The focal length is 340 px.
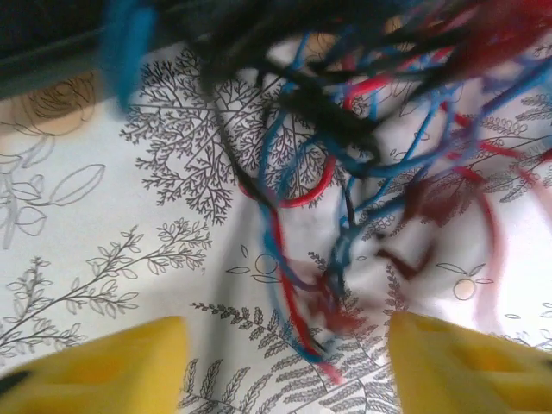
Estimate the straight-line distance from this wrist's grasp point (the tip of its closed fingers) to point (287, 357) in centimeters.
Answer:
2.9

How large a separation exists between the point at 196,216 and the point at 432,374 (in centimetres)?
8.1

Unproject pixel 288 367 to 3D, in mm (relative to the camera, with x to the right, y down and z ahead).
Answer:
(3, 56, 116)

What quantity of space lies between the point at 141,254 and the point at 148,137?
39mm

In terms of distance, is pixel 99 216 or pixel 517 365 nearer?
pixel 517 365

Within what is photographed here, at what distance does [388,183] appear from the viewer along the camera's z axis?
0.392 ft

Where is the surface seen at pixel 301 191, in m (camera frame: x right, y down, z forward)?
(0.008, -0.005, 0.117)

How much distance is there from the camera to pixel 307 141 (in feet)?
0.38

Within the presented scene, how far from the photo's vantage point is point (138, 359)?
0.224 ft

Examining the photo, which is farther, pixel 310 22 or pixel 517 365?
pixel 310 22

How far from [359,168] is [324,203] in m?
0.02

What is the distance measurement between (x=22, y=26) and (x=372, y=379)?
0.545 feet

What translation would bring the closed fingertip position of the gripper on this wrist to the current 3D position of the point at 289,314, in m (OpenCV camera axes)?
(0.002, 0.003, 0.023)

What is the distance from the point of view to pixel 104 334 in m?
0.11

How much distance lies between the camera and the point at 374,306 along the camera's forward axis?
0.12 m

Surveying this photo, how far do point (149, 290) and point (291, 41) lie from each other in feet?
0.32

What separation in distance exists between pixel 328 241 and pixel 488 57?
0.290 ft

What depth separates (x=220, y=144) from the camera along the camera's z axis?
4.51 inches

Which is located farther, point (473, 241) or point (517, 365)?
point (473, 241)

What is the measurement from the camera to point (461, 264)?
122mm

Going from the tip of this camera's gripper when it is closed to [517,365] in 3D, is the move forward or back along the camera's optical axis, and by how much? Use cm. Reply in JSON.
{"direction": "back", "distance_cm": 3.1}

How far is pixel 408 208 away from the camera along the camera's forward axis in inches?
4.73

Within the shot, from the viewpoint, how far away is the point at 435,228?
0.12 meters

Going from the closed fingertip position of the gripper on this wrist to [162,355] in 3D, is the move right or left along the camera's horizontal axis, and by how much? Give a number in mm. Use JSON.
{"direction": "left", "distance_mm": 29}

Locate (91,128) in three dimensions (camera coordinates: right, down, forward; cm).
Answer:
(-6.2, -2.6, 11.1)
